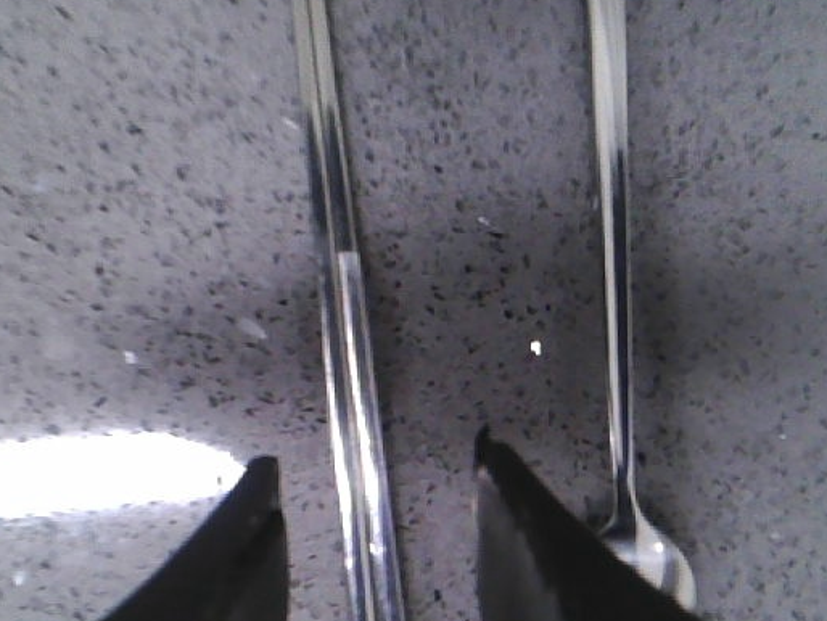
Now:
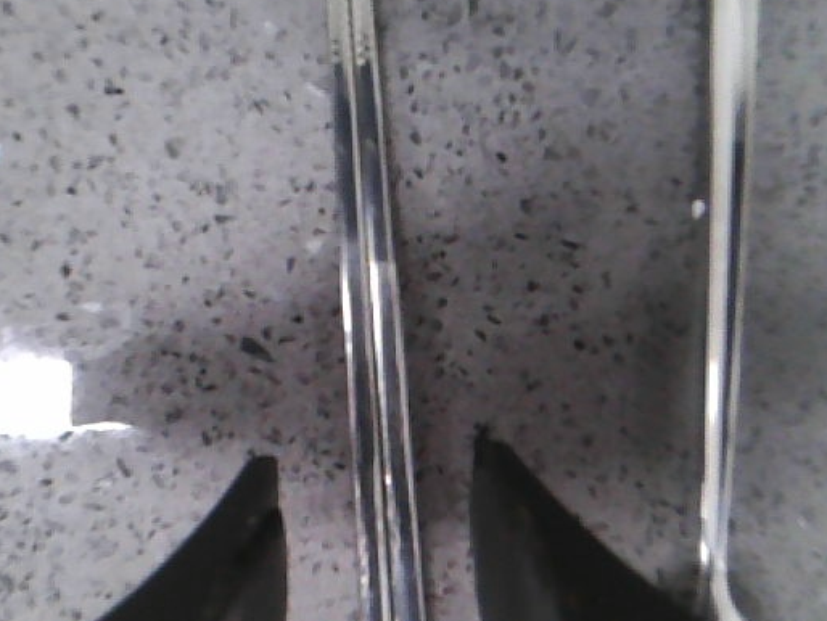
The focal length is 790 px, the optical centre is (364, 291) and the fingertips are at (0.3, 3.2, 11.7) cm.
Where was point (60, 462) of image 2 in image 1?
[95, 425]
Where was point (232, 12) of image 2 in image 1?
[225, 68]
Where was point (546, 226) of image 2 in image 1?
[476, 221]
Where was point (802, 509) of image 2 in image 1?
[700, 443]
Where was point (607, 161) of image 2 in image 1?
[520, 169]
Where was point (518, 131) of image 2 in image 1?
[450, 148]
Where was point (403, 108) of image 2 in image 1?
[359, 134]
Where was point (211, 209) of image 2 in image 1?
[212, 218]
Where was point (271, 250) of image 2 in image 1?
[260, 248]
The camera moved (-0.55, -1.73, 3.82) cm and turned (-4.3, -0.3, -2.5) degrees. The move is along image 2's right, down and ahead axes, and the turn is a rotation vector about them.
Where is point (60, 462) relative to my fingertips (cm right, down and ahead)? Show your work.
Same point in image 1: (95, 425)
Lens distortion: small
Corrected for the turn = (95, 425) rotated by (4.3, 0.3, 2.5) degrees = (98, 353)
Shift in y = 353 − 462 = -109 px
Pixels from centre = 353 − 291 = 62 px
Depth = (focal length × move down − pixels from centre × move ahead) / shift = (790 × (-1.73) − 62 × 3.82) / (-109) = (-1366.7 − 236.84) / (-109) = -1603.54 / (-109) = 14.7 cm
Right of the camera = (x − centre x) × depth / focal length = (60 − 364) × 14.7 / 790 = -5.7 cm
Down from the camera = (y − centre y) × depth / focal length = (462 − 291) × 14.7 / 790 = 3.2 cm
Offset = (right, down, depth) − fingertips = (-5.7, 3.2, 14.7) − (0.3, 3.2, 11.7) = (-6.0, 0.0, 3.0) cm
Between the fingers? no
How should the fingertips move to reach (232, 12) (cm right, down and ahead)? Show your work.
Same point in image 1: (225, 68)
Lens distortion: small, but the parallax is too slight for a reliable depth
Depth ≈ 13.8 cm
Right of the camera = (x − centre x) × depth / focal length = (232 − 364) × 13.8 / 790 = -2.3 cm
Down from the camera = (y − centre y) × depth / focal length = (12 − 291) × 13.8 / 790 = -4.9 cm
Offset = (right, down, depth) − fingertips = (-2.3, -4.9, 13.8) − (0.3, 3.2, 11.7) = (-2.6, -8.1, 2.1) cm
Between the fingers? no
